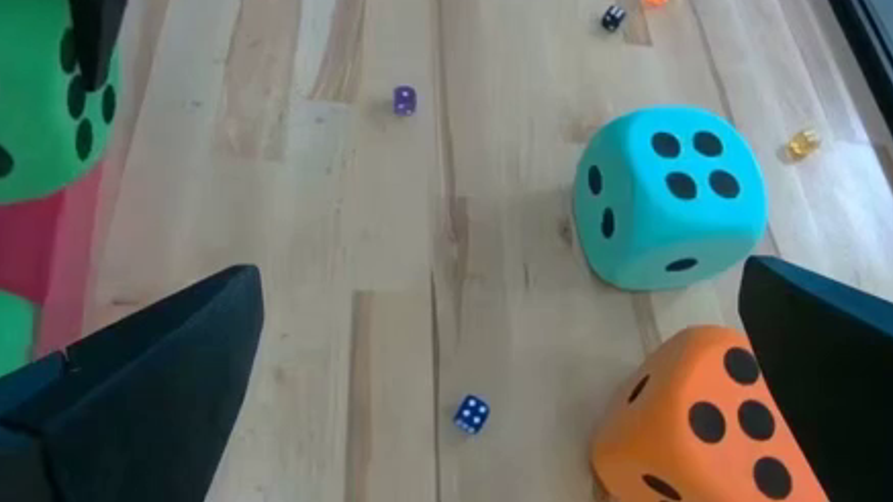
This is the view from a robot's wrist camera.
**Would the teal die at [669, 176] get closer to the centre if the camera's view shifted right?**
Yes.

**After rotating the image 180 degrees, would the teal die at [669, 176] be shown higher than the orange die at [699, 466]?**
No.

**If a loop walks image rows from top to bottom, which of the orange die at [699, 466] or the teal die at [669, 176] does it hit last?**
The orange die.

